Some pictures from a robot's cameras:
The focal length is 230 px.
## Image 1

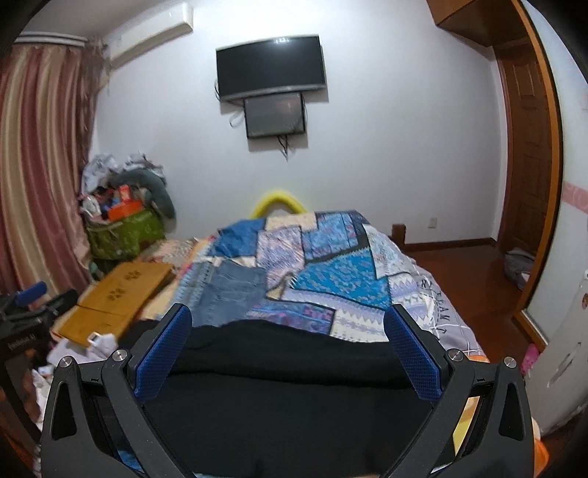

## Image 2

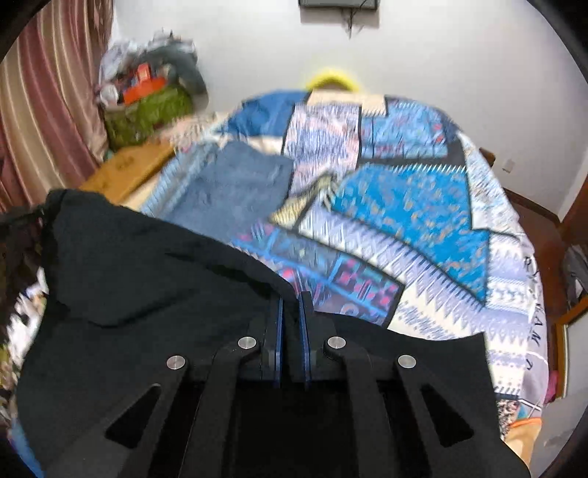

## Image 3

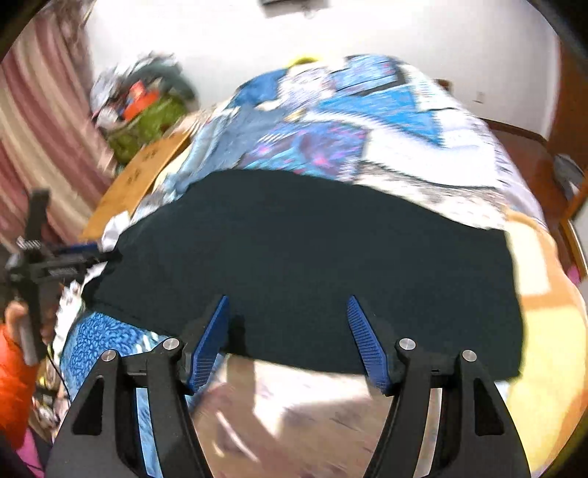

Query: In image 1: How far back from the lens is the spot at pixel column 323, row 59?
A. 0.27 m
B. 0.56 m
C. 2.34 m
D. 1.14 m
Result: D
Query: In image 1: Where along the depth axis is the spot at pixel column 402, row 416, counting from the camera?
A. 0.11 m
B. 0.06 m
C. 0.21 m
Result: C
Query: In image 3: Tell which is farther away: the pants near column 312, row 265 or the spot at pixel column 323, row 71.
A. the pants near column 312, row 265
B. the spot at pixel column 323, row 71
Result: B
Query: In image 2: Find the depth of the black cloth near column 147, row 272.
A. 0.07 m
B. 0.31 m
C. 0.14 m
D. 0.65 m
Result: C
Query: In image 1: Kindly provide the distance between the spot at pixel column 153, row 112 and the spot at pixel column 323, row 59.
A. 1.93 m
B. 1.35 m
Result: B
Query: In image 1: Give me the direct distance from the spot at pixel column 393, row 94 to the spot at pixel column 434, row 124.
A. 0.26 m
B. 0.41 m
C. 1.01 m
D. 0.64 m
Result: B
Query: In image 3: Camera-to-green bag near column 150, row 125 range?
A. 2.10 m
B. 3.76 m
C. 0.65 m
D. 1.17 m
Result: D
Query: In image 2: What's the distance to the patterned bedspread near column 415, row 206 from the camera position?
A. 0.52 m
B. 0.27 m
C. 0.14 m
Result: B
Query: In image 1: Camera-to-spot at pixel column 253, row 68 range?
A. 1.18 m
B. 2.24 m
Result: A
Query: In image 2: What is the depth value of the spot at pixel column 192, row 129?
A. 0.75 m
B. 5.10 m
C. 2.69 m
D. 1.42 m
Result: A
